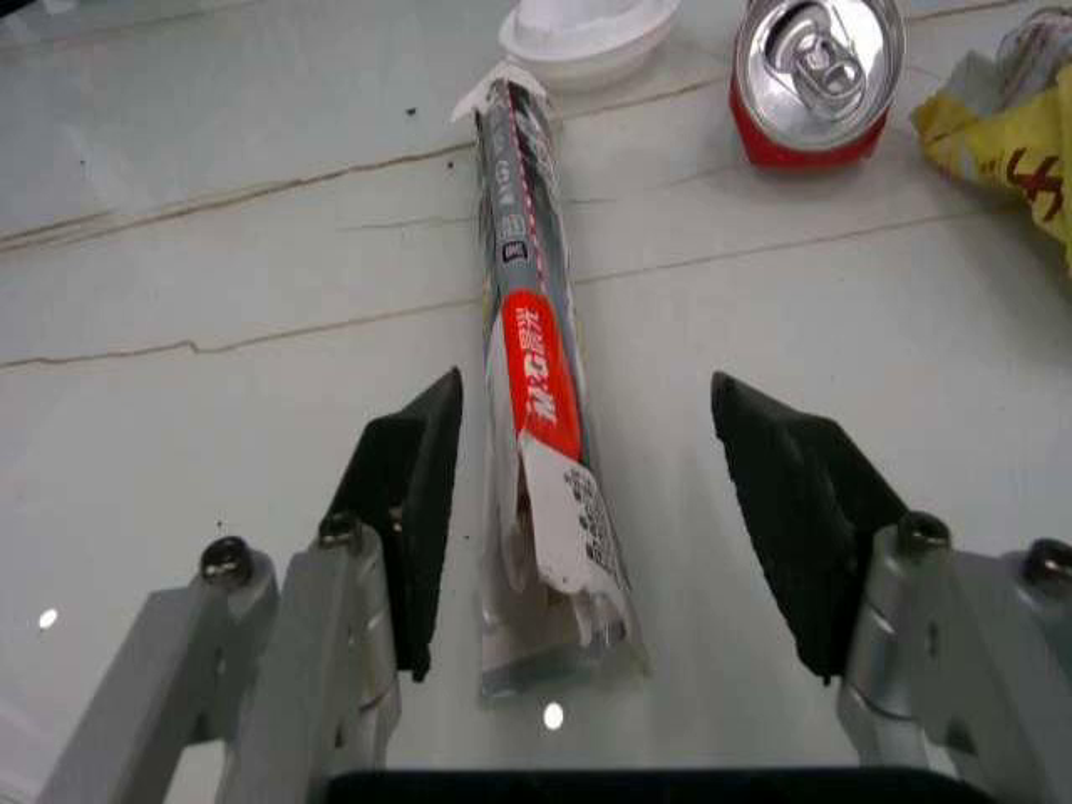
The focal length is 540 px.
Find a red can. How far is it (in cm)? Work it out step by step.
Location: (816, 76)
Opposite edges: (731, 84), (896, 84)
Size in the image = 896 - 731 = 165 px
Real size: about 5.5 cm
Depth = focal length * real size / size in the image = 540 * 5.5 / 165 = 18.0 cm
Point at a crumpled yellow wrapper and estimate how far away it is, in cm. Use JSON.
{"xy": [1005, 118], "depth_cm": 16.4}
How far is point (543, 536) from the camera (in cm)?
10.3
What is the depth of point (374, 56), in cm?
36.2
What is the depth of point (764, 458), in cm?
10.2
